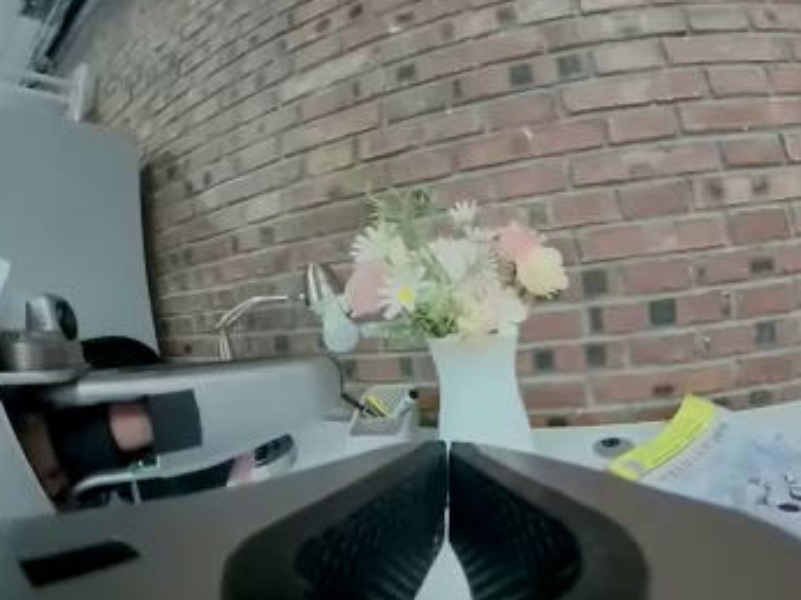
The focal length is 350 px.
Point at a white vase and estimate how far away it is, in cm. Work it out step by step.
Position in the image: (480, 392)
Edges: (441, 399), (520, 390)
Size in pixels = sqrt((520 - 441)^2 + (399 - 390)^2) = 80 px
Real size ≈ 6.4 cm
Distance = focal length * real size / size in pixels = 350 * 6.4 / 80 = 28.0 cm
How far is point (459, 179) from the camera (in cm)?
56.2
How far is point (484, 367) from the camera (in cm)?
26.3
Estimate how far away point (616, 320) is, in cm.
51.2
